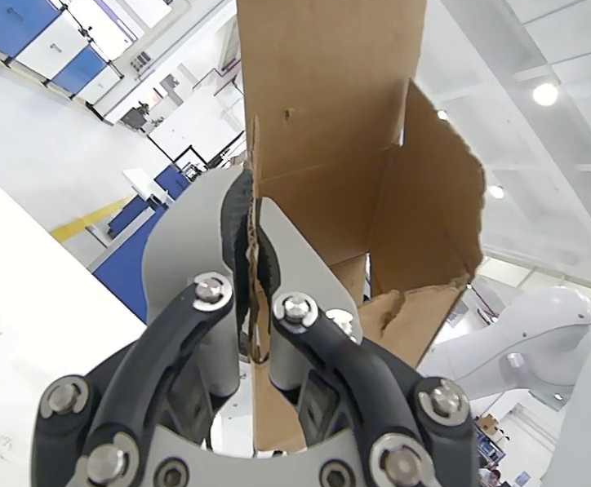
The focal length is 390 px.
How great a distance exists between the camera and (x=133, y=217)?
317.4 centimetres

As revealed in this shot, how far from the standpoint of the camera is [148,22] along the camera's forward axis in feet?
19.41

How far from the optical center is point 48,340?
17.67 inches

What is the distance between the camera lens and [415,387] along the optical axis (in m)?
0.08

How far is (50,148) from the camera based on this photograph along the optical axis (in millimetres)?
3273

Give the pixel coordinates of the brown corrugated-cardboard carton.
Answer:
(325,90)

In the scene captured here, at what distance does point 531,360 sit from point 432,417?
0.56 metres

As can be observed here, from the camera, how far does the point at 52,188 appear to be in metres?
2.72

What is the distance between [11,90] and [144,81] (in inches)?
95.78

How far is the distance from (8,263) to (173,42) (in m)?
6.15

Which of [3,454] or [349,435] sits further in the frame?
[3,454]

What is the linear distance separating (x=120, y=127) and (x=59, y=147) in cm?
309.1

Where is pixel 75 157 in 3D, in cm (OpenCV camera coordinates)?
(-225.4, -87.7, 372.0)

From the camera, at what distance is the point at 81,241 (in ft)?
8.30

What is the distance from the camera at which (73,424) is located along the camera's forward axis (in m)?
0.07

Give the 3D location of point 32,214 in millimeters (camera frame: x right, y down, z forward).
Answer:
(-1606, -169, 2205)

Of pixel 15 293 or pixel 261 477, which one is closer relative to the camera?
pixel 261 477

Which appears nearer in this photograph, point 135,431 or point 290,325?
point 135,431
